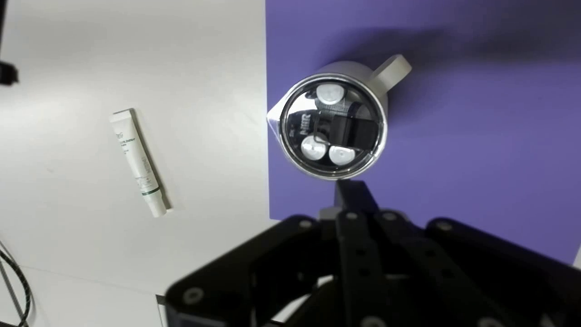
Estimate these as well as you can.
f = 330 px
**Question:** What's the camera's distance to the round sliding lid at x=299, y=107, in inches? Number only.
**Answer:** 10.1

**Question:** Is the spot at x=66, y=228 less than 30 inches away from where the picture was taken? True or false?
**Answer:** true

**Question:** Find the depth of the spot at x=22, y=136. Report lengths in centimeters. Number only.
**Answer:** 47.8

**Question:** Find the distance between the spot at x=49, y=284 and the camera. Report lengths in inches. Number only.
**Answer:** 23.7

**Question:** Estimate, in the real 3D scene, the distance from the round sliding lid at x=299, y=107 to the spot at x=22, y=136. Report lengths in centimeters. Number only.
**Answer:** 45.1

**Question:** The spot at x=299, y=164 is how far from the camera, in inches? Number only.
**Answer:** 10.8

